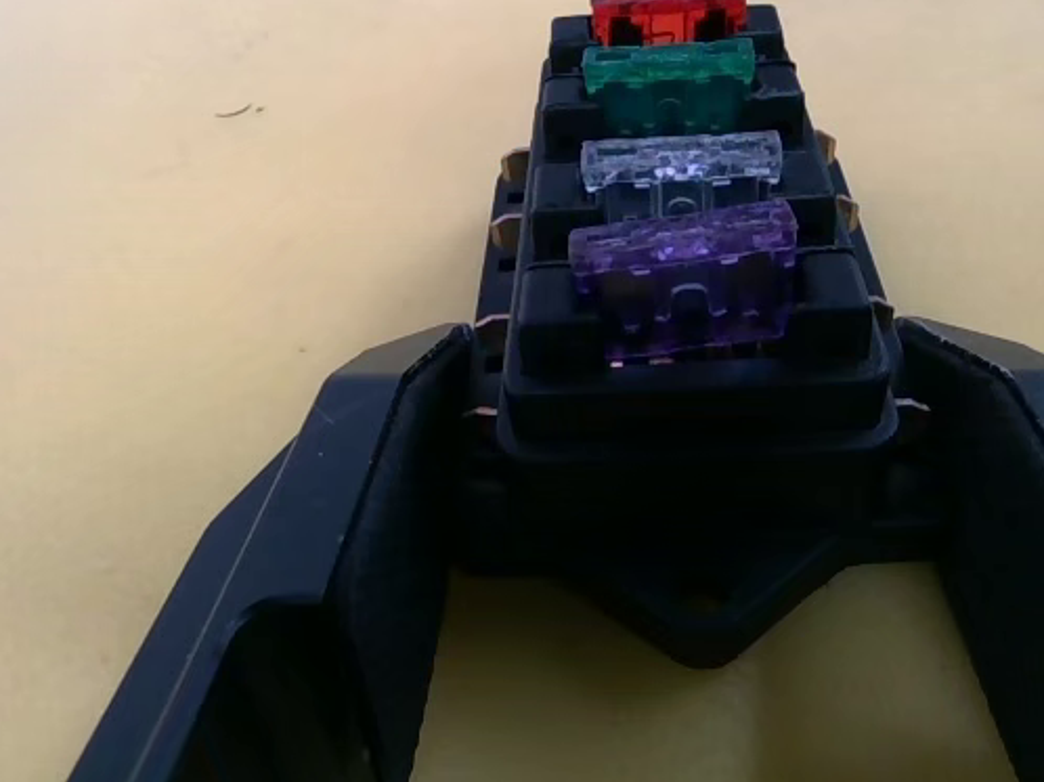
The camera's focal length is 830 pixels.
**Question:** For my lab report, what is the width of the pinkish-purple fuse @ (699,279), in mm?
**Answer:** 12 mm

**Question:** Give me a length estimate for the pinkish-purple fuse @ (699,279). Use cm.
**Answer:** 2.0 cm

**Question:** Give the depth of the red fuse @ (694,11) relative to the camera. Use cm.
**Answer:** 12.2 cm

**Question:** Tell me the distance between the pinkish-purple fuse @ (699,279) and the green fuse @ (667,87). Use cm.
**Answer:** 3.9 cm

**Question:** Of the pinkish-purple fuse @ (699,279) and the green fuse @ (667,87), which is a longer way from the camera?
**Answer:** the green fuse

